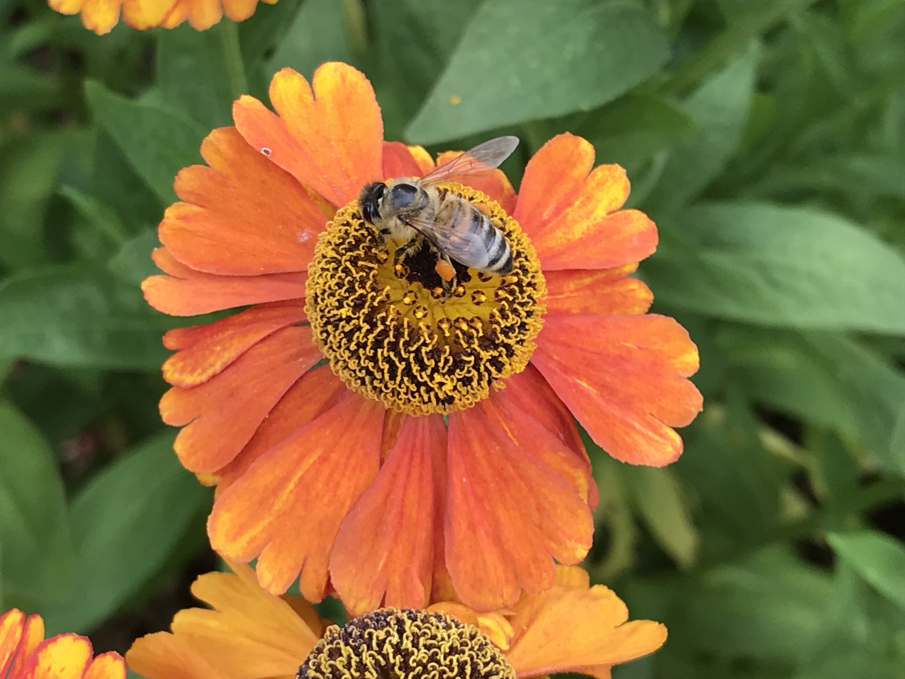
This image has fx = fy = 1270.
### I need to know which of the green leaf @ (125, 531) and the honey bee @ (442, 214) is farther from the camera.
green leaf

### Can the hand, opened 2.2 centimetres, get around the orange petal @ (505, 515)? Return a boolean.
true

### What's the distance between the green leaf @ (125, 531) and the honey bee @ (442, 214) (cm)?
5.7

